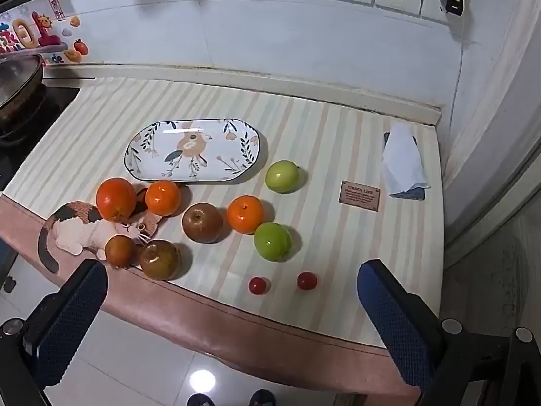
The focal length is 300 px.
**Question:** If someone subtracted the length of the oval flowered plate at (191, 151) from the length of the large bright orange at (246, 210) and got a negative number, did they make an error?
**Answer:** no

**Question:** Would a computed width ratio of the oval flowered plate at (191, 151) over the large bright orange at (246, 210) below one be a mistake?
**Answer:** yes

